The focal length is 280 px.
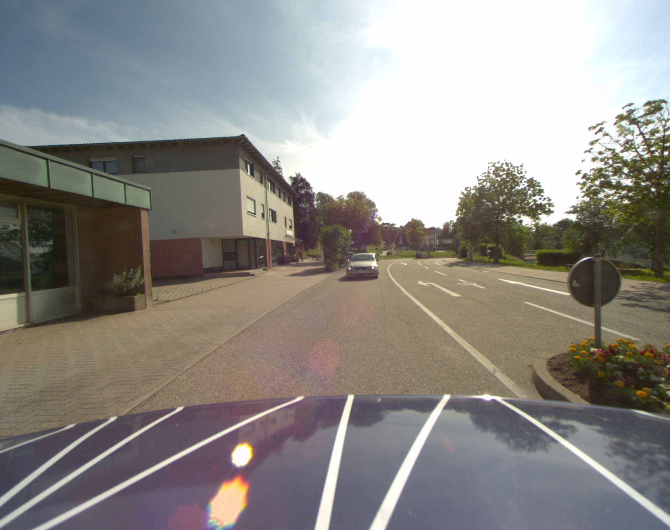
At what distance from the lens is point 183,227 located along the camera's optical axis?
1953 centimetres

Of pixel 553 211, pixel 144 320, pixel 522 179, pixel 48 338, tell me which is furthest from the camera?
pixel 522 179

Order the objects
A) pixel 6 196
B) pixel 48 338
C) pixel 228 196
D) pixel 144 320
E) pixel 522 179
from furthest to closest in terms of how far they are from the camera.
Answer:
pixel 522 179, pixel 228 196, pixel 144 320, pixel 48 338, pixel 6 196

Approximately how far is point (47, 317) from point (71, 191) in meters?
3.10

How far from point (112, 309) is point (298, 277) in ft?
37.0

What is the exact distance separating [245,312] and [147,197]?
4456 millimetres

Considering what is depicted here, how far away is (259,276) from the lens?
64.3ft

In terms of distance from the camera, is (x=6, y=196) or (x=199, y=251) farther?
(x=199, y=251)

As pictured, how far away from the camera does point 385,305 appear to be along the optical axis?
28.0 feet

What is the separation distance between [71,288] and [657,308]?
15205 millimetres

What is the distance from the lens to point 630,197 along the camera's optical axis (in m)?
9.19

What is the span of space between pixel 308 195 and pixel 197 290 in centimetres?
4120

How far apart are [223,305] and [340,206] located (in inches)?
1022

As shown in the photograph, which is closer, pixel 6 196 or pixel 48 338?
pixel 6 196

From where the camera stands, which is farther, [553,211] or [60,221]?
[553,211]

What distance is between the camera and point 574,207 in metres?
32.5

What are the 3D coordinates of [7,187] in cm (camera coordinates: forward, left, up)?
(518, 562, 133)

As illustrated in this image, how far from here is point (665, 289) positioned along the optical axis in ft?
29.2

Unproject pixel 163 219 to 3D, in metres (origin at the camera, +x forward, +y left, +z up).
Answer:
(19.40, 11.27, 3.02)

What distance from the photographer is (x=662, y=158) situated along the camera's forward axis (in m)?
9.05

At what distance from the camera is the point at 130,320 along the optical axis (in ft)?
25.0

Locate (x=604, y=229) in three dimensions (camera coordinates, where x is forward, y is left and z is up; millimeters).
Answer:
(28251, -28550, 3734)

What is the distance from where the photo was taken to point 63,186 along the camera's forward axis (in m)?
6.16
